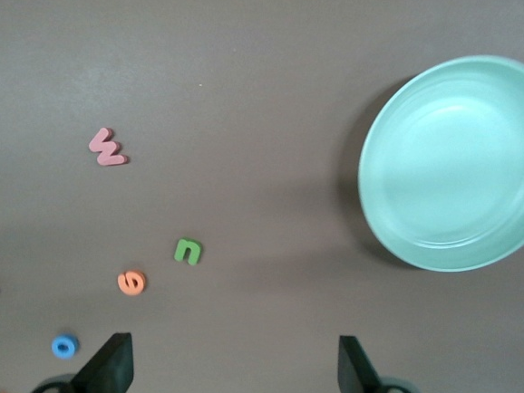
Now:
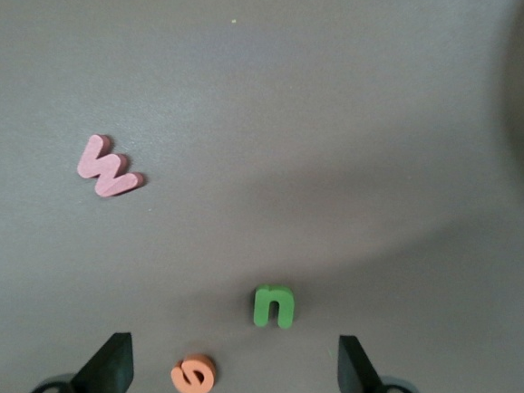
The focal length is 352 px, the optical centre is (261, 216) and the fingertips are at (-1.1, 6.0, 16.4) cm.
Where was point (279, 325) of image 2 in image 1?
[188, 262]
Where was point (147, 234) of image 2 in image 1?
[122, 192]
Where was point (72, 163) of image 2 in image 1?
[86, 141]
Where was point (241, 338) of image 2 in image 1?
[165, 265]
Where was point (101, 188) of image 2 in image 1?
[101, 160]
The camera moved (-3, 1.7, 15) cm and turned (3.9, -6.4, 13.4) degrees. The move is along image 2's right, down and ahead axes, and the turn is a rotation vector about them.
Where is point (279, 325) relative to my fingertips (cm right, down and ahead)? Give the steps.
In image 1: (188, 262)
Lens distortion: small
Corrected for the turn = (188, 262) rotated by (-3.9, 6.4, -13.4) degrees = (243, 297)
Shift in x = 243 - 279 = -36 px
Pixels from centre = 243 - 261 = -18 px
Depth = (focal length · move right - pixels from centre · move ahead) / shift = (352 · (-3) - (-18) · 15) / (-36) = (-1056 - (-270)) / (-36) = -786 / (-36) = 21.8 cm
Right of the camera = (x - centre x) · depth / focal length = (279 - 261) · 21.8 / 352 = 1.1 cm
Down from the camera = (y - centre y) · depth / focal length = (325 - 216) · 21.8 / 352 = 6.8 cm
Offset = (right, down, depth) - fingertips = (1.1, 6.8, 21.8) - (-1.1, 6.0, 16.4) = (2.2, 0.8, 5.4) cm
Between the fingers? no
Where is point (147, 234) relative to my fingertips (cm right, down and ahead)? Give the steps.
In image 1: (122, 192)
Lens distortion: small, but the parallax is too slight for a reliable depth
Estimated depth ≈ 21.0 cm
Right of the camera = (x - centre x) · depth / focal length = (147 - 261) · 21.0 / 352 = -6.8 cm
Down from the camera = (y - centre y) · depth / focal length = (234 - 216) · 21.0 / 352 = 1.1 cm
Offset = (right, down, depth) - fingertips = (-6.8, 1.1, 21.0) - (-1.1, 6.0, 16.4) = (-5.7, -4.9, 4.6) cm
Between the fingers? no
